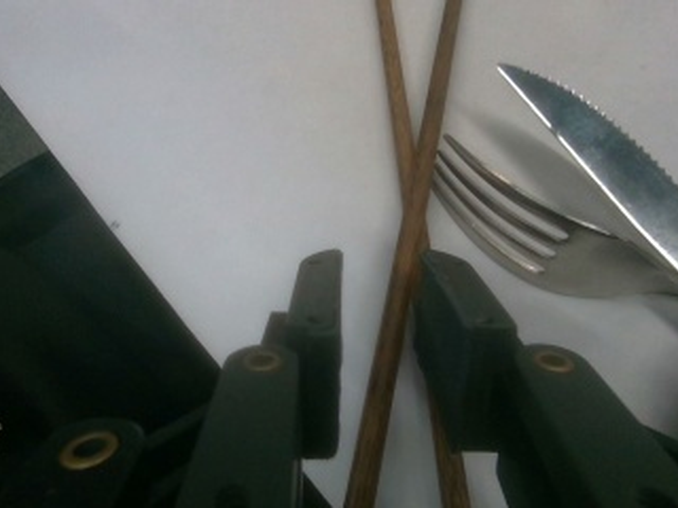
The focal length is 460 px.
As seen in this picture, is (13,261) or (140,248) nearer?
(140,248)

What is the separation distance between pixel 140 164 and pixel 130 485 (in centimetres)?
12.6

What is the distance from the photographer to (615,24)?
0.484ft

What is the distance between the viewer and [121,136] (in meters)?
0.161

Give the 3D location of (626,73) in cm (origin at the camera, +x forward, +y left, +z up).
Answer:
(14.2, -8.9, 5.6)

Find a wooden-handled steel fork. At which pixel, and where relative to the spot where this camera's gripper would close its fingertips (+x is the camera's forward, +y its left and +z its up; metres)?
(596, 265), offset (0.008, -0.059, 0.003)

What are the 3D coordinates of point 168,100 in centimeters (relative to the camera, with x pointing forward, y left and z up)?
(16.3, 6.1, 5.5)

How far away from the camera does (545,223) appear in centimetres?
12.7

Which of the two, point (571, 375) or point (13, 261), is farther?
point (13, 261)

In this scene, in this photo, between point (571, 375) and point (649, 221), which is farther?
point (649, 221)

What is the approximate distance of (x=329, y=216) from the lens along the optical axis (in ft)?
0.459

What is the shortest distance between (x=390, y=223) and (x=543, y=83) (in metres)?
0.056

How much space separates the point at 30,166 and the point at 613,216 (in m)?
0.400

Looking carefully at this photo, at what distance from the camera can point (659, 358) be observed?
115mm

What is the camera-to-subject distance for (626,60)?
5.63 inches

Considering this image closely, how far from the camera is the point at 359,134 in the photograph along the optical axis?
148mm

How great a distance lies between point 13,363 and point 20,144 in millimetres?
1068

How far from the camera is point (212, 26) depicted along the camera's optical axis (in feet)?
0.563
